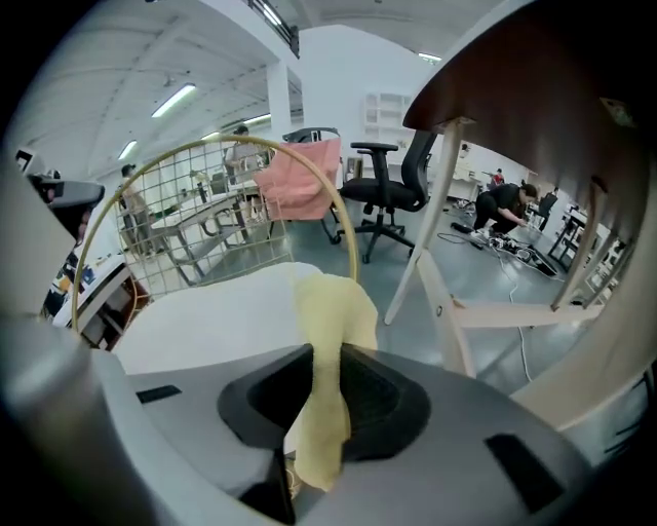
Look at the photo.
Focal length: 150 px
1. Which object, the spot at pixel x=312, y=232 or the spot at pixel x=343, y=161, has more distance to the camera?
the spot at pixel x=343, y=161
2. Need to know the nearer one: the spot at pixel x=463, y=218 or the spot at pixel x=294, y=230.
the spot at pixel x=294, y=230
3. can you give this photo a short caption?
a gripper's fisheye view of a busy workspace with chairs, tables and people.
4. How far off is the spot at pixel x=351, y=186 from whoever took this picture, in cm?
87 cm
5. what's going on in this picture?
a wide, fisheye-style view from a gripper shows a bright workshop or office space with a wire grid in a gold rim, office chairs, a dark wooden tabletop on pale legs, and a person in black crouching over cables on the floor.
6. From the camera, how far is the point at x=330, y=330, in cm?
11 cm
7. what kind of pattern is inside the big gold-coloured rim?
it's a grid of thin crossing wires forming little squares.
